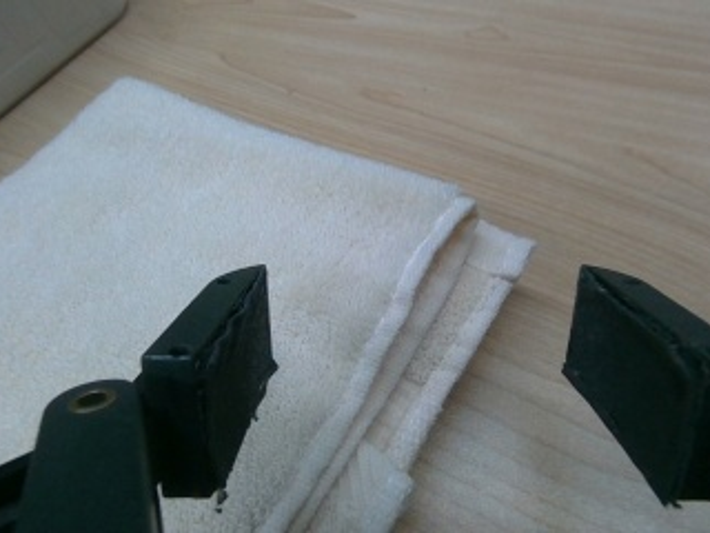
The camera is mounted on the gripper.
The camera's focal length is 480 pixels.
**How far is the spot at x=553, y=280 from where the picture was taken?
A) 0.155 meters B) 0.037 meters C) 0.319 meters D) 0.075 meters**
A

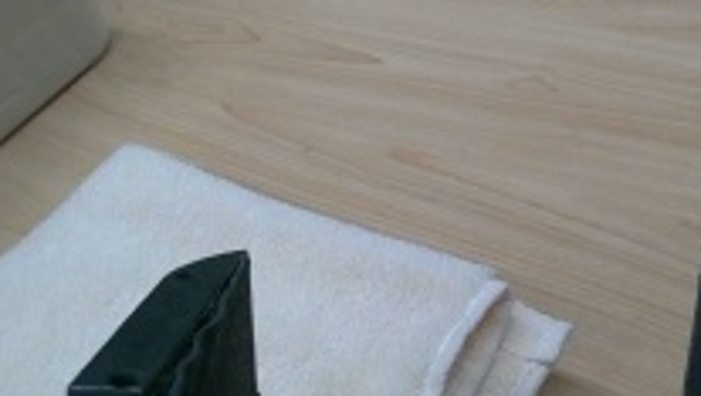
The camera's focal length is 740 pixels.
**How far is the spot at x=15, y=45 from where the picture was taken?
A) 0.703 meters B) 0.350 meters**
B

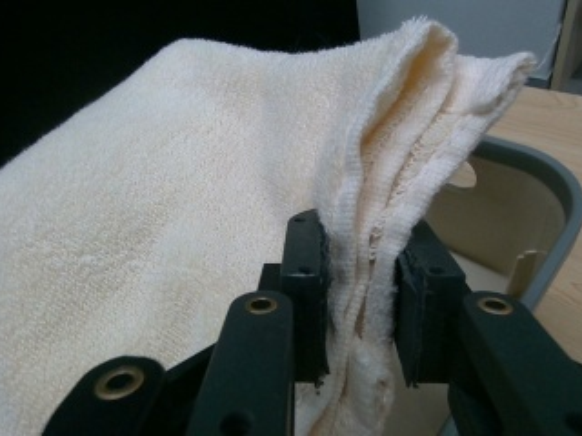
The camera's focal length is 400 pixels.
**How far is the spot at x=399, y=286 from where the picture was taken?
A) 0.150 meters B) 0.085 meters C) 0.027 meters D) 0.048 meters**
B

